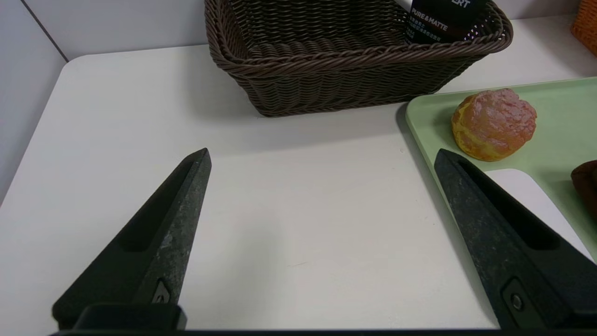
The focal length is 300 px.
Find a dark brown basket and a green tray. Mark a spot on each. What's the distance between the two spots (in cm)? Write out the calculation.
Dark brown basket: pixel (338, 59), depth ≈ 25.8 cm
Green tray: pixel (560, 147), depth ≈ 32.8 cm
Gap across the image ≈ 26.4 cm
Depth gap = 32.8 - 25.8 = 7.0 cm
Straight-line distance = √(gap across the image² + depth gap²) = √(26.4² + 7.0²) = 27.3 cm
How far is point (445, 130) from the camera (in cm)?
33.9
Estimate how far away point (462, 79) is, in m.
0.397
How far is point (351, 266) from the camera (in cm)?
25.7
